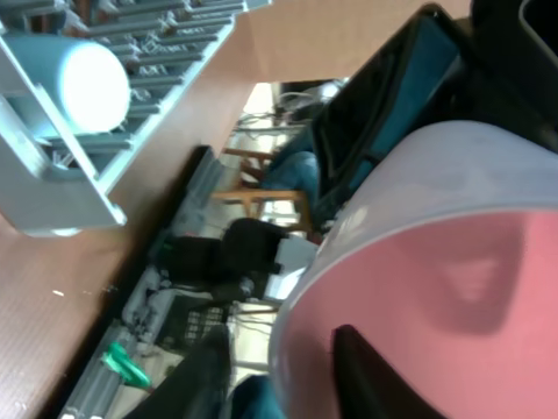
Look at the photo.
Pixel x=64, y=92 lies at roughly 225mm from the camera.
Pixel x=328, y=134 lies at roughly 154mm from the camera.
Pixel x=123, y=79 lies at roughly 264mm from the camera.
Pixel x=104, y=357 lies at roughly 375mm from the camera.
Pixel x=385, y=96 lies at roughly 123mm from the camera.
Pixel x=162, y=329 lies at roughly 460mm from the camera.
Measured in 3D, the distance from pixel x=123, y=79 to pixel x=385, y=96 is 209mm.
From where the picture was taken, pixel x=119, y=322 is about 400mm away.
